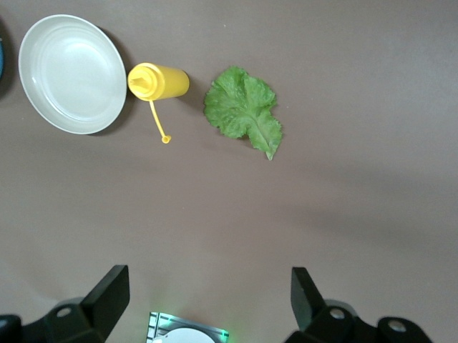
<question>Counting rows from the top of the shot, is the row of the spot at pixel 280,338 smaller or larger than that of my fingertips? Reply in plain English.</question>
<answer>The row number is larger for the spot at pixel 280,338.</answer>
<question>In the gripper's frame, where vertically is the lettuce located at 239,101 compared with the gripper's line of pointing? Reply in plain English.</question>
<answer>The gripper's vertical error to the lettuce located at 239,101, expressed in its own frame, is 144 mm up.</answer>
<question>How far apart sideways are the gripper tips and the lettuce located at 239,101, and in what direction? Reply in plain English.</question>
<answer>Taken left-right from the claw, the lettuce located at 239,101 is located 29 mm right.</answer>
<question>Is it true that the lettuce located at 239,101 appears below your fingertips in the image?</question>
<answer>No.</answer>
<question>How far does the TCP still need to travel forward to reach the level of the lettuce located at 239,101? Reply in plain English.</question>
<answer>Along where the gripper points, the separation between its tips and the lettuce located at 239,101 is 329 mm.</answer>
